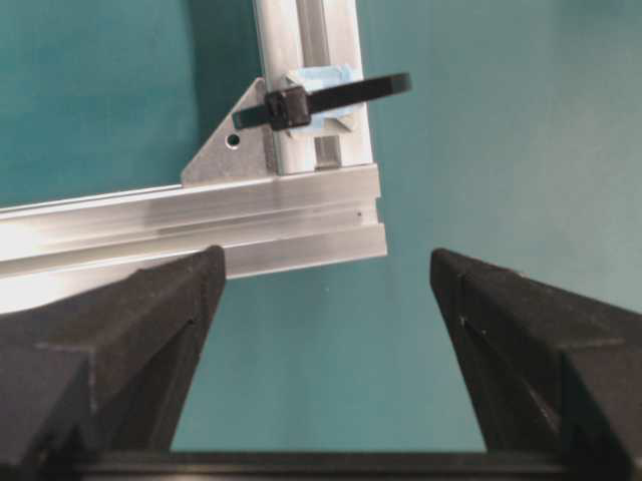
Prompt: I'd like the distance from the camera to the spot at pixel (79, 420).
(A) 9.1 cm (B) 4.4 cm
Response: A

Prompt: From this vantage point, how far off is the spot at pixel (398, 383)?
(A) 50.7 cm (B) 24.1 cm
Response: B

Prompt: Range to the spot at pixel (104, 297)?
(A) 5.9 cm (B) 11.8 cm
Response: B

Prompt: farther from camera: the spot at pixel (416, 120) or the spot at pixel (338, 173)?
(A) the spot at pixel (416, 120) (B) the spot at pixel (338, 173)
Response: A

